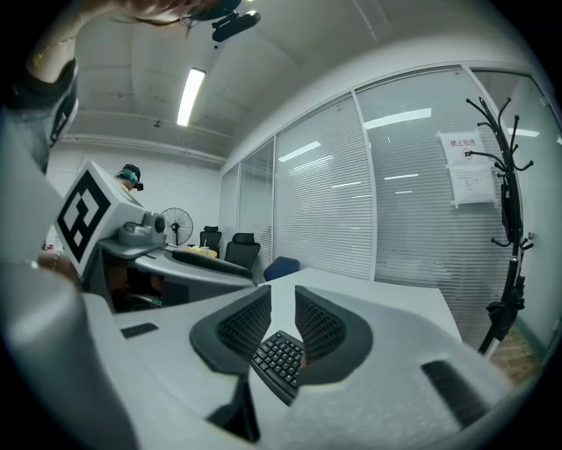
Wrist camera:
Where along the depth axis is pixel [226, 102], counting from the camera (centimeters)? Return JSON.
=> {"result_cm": 217.4}
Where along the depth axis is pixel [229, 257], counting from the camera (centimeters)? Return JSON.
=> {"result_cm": 170.0}
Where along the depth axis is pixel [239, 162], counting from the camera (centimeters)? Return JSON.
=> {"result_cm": 247.7}
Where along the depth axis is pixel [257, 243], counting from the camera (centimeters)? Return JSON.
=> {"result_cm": 178.0}
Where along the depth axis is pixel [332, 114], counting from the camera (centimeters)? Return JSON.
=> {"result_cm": 103.7}
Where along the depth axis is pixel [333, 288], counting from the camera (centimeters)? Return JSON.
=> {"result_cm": 70.5}
